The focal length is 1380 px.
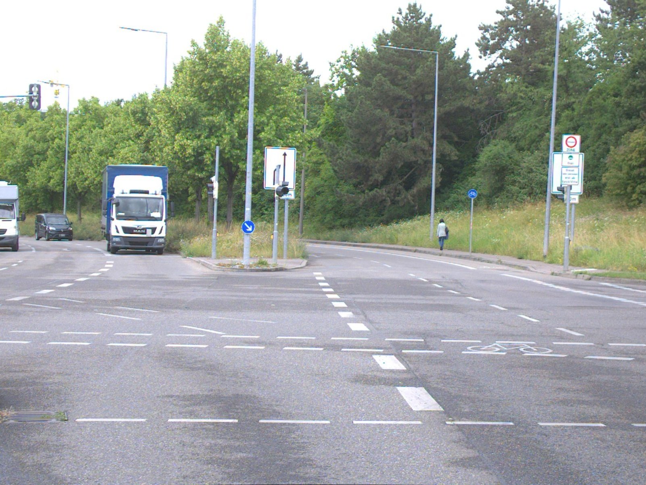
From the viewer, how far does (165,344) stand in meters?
16.8

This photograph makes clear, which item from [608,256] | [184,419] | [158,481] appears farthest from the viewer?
[608,256]

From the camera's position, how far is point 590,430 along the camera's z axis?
10190 mm

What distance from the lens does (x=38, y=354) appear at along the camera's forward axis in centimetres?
1507

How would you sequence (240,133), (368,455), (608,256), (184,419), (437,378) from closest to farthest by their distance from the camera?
(368,455) < (184,419) < (437,378) < (608,256) < (240,133)

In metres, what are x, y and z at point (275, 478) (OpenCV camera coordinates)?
(-0.28, 1.37, 8.12)

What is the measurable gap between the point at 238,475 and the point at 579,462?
7.21 feet

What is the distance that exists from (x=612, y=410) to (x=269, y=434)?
10.2 feet

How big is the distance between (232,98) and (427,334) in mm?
44943

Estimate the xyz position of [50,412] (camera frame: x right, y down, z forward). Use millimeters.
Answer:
(-2100, 1302, 10651)

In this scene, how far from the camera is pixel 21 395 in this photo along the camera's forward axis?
11545mm

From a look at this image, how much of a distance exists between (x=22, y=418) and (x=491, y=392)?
164 inches

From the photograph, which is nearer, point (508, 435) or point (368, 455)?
point (368, 455)

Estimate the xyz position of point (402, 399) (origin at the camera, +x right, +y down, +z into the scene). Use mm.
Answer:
(673, 1315, 11678)

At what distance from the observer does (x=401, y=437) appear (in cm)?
976

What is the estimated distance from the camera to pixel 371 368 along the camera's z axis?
557 inches

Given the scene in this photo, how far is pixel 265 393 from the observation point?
12.1 metres

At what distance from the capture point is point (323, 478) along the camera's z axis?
8107 mm

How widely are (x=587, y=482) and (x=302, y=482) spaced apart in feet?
5.48

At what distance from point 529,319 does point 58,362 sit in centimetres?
1064

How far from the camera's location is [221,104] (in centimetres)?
6260

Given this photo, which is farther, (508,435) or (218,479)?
(508,435)

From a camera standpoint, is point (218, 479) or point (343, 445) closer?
point (218, 479)
